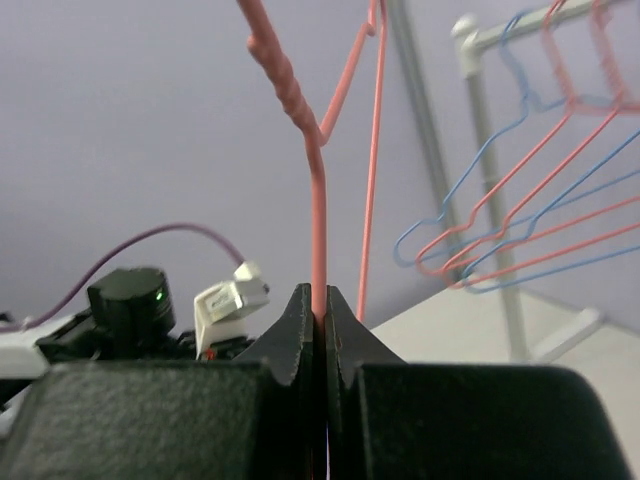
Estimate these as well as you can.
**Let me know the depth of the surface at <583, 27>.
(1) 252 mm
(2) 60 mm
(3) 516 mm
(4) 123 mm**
3

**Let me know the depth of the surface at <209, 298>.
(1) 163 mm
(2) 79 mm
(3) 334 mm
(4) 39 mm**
3

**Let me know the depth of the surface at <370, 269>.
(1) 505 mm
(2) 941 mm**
2

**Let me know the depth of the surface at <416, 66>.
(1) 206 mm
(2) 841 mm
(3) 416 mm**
2

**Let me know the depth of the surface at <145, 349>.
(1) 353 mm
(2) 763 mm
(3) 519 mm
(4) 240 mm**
1

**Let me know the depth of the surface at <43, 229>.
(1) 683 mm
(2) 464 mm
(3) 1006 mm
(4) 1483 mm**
1

